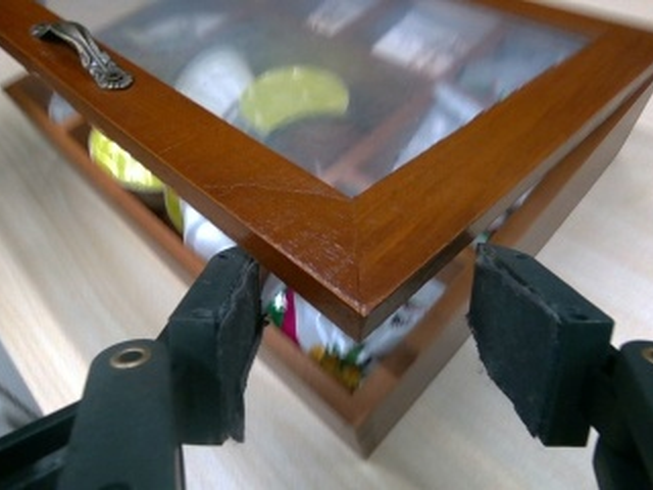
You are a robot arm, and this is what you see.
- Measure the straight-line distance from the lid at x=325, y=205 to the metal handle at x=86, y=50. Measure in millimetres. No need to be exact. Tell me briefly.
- My estimate is 115 mm.
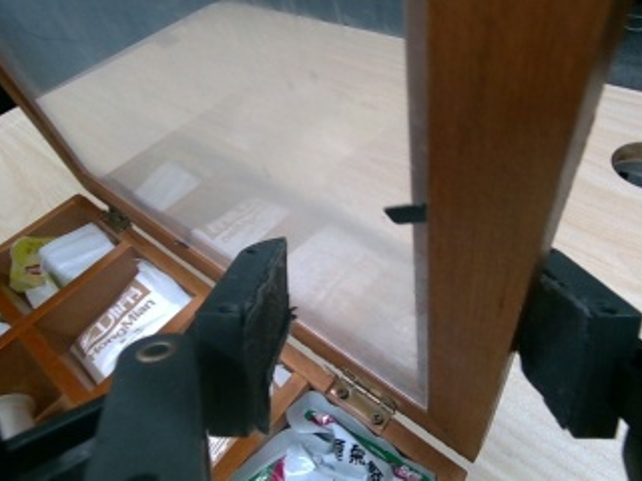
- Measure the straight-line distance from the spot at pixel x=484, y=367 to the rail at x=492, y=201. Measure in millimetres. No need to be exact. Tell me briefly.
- My estimate is 41 mm.
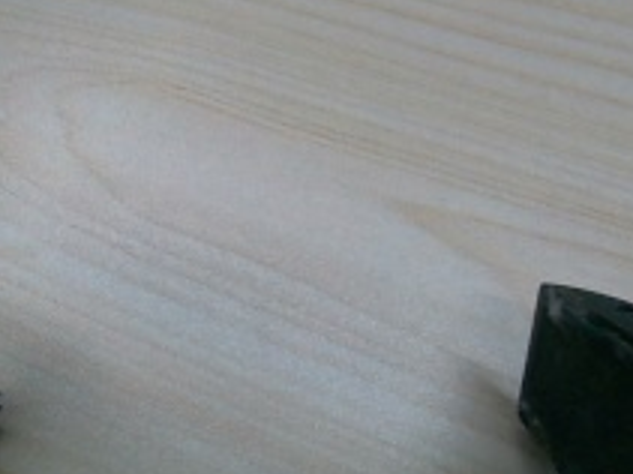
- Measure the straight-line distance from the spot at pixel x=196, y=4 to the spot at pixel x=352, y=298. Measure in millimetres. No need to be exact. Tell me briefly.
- My estimate is 79 mm.
